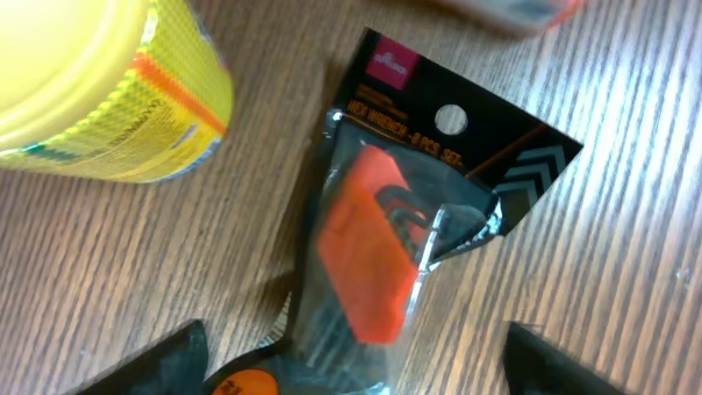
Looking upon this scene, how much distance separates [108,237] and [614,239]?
193 millimetres

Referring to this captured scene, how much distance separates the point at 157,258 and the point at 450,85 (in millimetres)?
119

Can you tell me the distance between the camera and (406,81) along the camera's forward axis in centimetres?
13.0

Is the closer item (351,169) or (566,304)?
(351,169)

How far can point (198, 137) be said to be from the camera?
4.47 inches

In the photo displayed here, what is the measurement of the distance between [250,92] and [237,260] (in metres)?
0.062

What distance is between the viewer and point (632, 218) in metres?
0.151

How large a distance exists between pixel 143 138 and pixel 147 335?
8.0 centimetres

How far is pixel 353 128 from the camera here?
12.7 cm

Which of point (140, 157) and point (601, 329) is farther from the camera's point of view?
point (601, 329)

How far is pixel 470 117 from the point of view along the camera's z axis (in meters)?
0.130

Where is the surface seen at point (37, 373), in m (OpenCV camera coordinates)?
(-0.108, 0.061, 0.130)

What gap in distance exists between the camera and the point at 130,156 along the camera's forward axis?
0.093 m

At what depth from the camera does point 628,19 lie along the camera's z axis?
0.503 feet

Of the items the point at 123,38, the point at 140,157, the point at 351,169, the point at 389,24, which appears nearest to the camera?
the point at 123,38

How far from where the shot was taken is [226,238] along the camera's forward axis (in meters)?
0.136

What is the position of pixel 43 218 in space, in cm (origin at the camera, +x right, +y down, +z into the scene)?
(-10.7, 0.8, 13.1)

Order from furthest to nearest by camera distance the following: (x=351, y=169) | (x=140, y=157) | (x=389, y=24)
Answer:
(x=389, y=24), (x=351, y=169), (x=140, y=157)

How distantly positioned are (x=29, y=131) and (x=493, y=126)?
124mm

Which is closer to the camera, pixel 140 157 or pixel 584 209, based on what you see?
pixel 140 157

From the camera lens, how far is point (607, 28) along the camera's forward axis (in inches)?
5.99

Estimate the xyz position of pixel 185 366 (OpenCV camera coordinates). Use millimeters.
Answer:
(-36, 37, 81)
